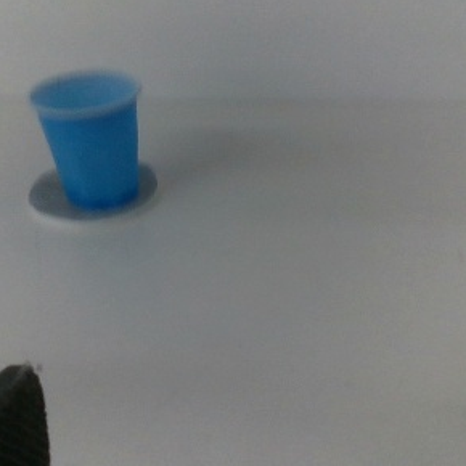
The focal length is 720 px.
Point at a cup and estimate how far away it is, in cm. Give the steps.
Location: (105, 179)
Edges: (85, 71), (85, 209)
Apparent span = 209 − 71 = 138 px
True span ≈ 9.3 cm
Distance = focal length × true span ÷ apparent span = 720 × 9.3 ÷ 138 = 48.5 cm
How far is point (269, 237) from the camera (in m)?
0.456
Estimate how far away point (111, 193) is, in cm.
48.0
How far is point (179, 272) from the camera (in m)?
0.427
